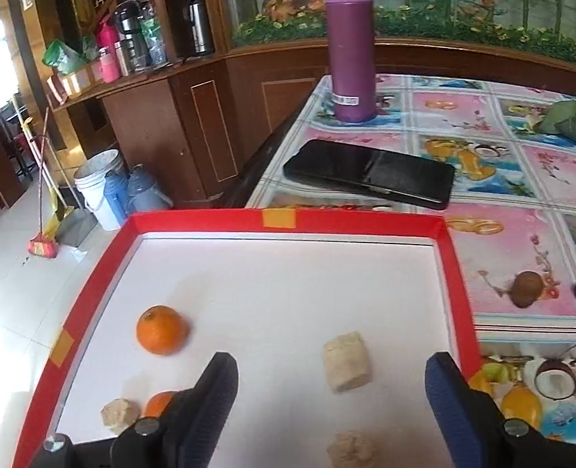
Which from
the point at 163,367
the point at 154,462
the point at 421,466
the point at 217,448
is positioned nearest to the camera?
the point at 154,462

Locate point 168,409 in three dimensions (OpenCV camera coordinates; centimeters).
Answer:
(-3.3, 4.5, 7.9)

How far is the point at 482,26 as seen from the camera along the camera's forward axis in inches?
37.64

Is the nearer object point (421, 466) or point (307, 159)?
point (421, 466)

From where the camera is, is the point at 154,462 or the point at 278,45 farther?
the point at 278,45

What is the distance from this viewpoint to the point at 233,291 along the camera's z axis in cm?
23.4

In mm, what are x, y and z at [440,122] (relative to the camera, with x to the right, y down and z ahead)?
(207, -161, 429)

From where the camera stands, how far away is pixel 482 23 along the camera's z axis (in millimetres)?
952

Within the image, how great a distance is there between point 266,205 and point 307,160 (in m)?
0.073

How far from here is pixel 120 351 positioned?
0.206 meters

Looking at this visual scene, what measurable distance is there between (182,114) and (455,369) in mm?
1437

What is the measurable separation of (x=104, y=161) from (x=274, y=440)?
1822 mm

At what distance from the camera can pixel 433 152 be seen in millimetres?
365

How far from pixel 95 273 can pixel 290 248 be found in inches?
6.03

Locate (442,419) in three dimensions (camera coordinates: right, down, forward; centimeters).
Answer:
(4.5, 5.4, 8.3)

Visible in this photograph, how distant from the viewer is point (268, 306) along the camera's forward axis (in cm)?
22.1

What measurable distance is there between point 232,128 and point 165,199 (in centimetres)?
43.9

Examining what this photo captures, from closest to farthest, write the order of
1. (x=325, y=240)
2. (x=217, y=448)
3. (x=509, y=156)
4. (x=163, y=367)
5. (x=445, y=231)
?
(x=217, y=448), (x=163, y=367), (x=445, y=231), (x=325, y=240), (x=509, y=156)

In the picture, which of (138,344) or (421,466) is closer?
(421,466)

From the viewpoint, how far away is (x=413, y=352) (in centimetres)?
18.3

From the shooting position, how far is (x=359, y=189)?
0.314 meters

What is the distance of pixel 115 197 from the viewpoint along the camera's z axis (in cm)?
147.7

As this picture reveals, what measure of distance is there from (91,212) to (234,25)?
1.329 meters
